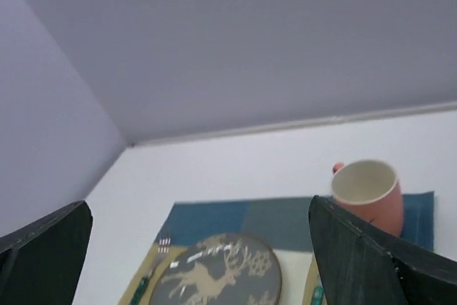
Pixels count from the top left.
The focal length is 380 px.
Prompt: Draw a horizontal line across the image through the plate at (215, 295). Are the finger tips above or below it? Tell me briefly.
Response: In the image, the finger tips are above the plate at (215, 295).

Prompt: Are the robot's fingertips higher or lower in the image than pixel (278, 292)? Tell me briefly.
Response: The robot's fingertips are higher in the image.

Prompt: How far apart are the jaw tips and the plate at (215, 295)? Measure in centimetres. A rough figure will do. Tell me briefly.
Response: Straight-line range from the fingertips to the plate: 45 cm.

